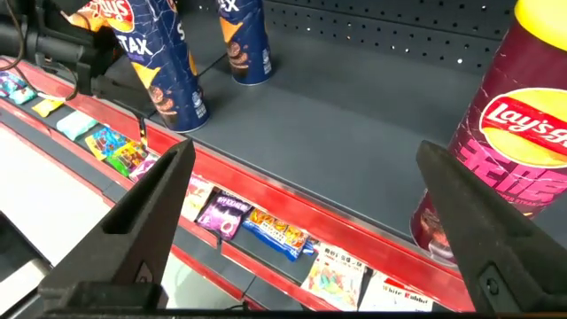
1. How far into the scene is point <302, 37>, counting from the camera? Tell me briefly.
About 0.521 m.
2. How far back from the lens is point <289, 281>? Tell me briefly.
Maybe 0.657 m.
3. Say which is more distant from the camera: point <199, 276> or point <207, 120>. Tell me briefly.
Looks like point <199, 276>.
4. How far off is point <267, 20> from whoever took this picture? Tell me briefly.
Estimated at 0.543 m.
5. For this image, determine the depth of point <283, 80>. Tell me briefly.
It's about 0.445 m away.
